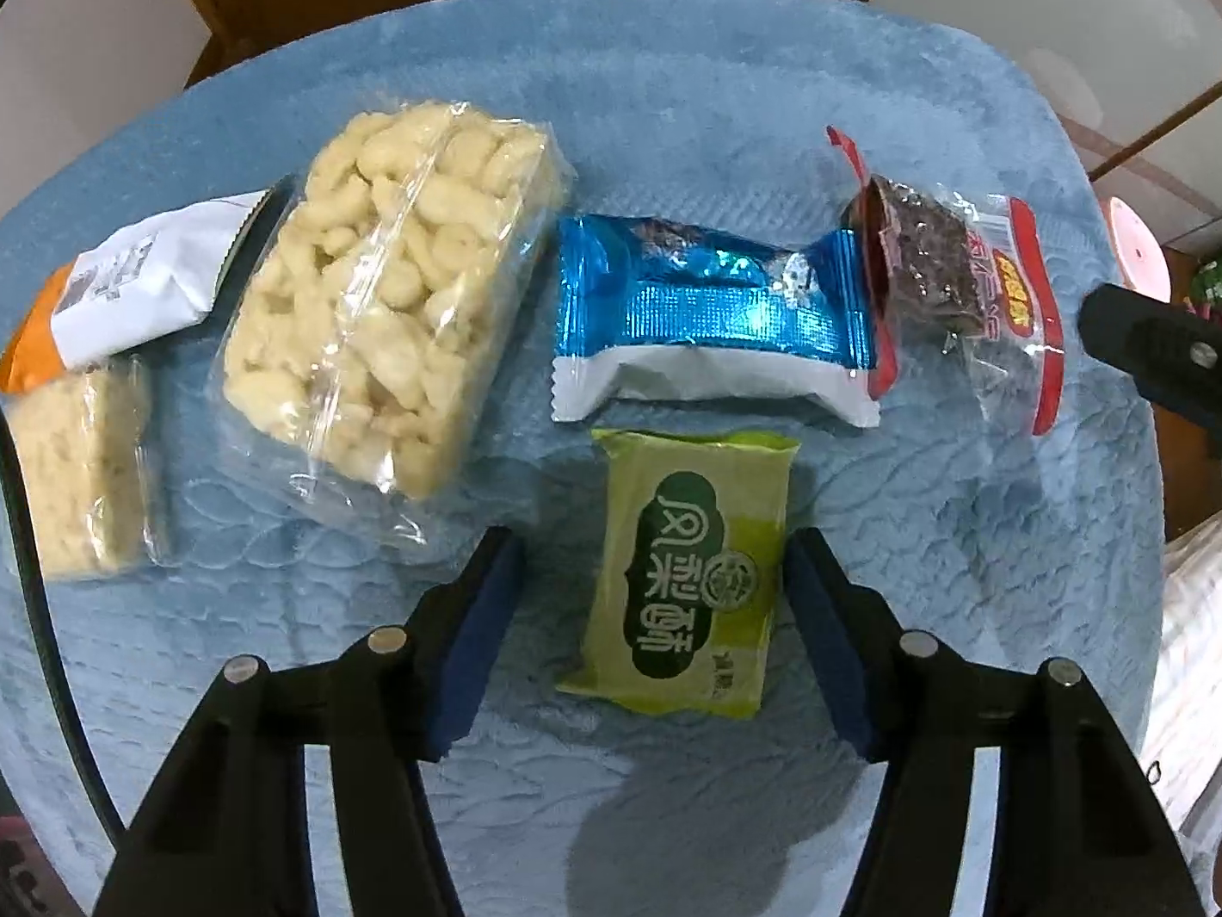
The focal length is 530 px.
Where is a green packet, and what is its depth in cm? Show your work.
Location: (681, 619)
Edges: (603, 558), (778, 582)
Apparent size = √((778 − 603)² + (582 − 558)²) = 177 px
True size ≈ 3.7 cm
Depth = focal length × true size / apparent size = 530 × 3.7 / 177 = 11.1 cm
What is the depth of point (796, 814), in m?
0.105
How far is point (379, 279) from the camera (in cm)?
8.4
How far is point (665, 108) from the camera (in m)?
0.130
